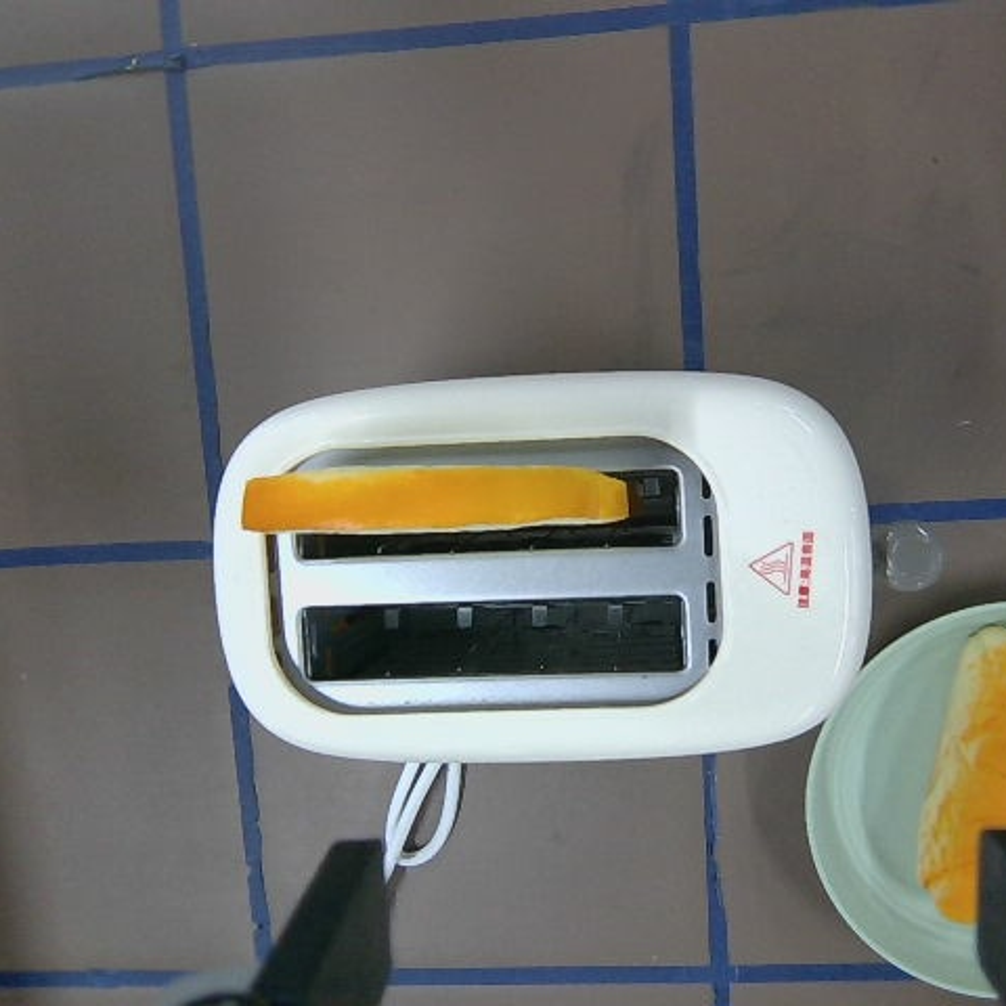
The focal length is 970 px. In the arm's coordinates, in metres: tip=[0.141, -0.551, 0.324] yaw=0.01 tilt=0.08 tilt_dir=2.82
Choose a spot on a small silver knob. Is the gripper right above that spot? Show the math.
Small silver knob: pixel (904, 558)
Going straight down, the gripper lands at: (678, 644)
Error right in the picture ≈ 0.078 m
Error up in the picture ≈ 0.026 m
Picture right, in the arm's axes = (cos(yaw), sin(yaw)) = (cos(0.01), sin(0.01)) = (1.000, 0.010)
Picture up, in the arm's axes = (-sin(yaw), cos(yaw)) = (-0.010, 1.000)
Move = error right · picture right + error up · picture up = 0.078 · (1.000, 0.010) + 0.026 · (-0.010, 1.000) = (0.078, 0.027) m
Goal = tip + move = (0.141, -0.551) + (0.078, 0.027) = (0.219, -0.524) m
Length of the move = √(0.078² + 0.027²) = 0.083 m
Lined up (within 0.02 m)? 0.083 ≥ 0.02, so no
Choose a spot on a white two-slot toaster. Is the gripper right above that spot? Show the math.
White two-slot toaster: pixel (768, 652)
Going straight down, the gripper lands at: (678, 644)
Error right in the picture ≈ 0.029 m
Error up in the picture ≈ -0.002 m
Picture right, in the arm's axes = (cos(yaw), sin(yaw)) = (cos(0.01), sin(0.01)) = (1.000, 0.010)
Picture up, in the arm's axes = (-sin(yaw), cos(yaw)) = (-0.010, 1.000)
Move = error right · picture right + error up · picture up = 0.029 · (1.000, 0.010) + (-0.002) · (-0.010, 1.000) = (0.029, -0.002) m
Goal = tip + move = (0.141, -0.551) + (0.029, -0.002) = (0.170, -0.553) m
Length of the move = √(0.029² + (-0.002)²) = 0.029 m
Lined up (within 0.02 m)? 0.029 ≥ 0.02, so no
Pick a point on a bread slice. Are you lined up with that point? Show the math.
Bread slice: pixel (432, 501)
Going straight down, the gripper lands at: (678, 644)
Error right in the picture ≈ -0.054 m
Error up in the picture ≈ 0.056 m
Picture right, in the arm's axes = (cos(yaw), sin(yaw)) = (cos(0.01), sin(0.01)) = (1.000, 0.010)
Picture up, in the arm's axes = (-sin(yaw), cos(yaw)) = (-0.010, 1.000)
Move = error right · picture right + error up · picture up = -0.054 · (1.000, 0.010) + 0.056 · (-0.010, 1.000) = (-0.055, 0.055) m
Goal = tip + move = (0.141, -0.551) + (-0.055, 0.055) = (0.086, -0.496) m
Length of the move = √((-0.055)² + 0.055²) = 0.078 m
Lined up (within 0.02 m)? 0.078 ≥ 0.02, so no
